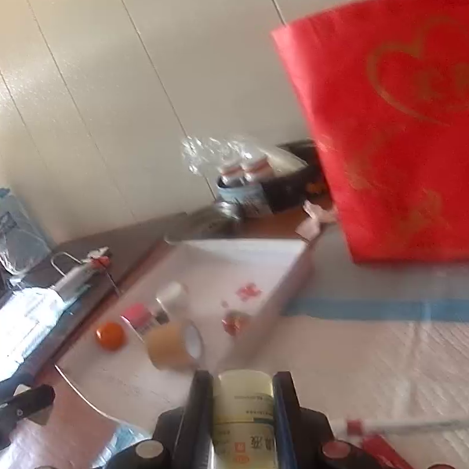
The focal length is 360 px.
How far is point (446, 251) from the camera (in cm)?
33.9
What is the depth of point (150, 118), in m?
0.953
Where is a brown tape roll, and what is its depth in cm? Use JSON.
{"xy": [175, 344], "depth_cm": 38.1}
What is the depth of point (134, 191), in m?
1.182
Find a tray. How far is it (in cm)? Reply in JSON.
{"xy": [121, 382], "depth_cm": 42.6}
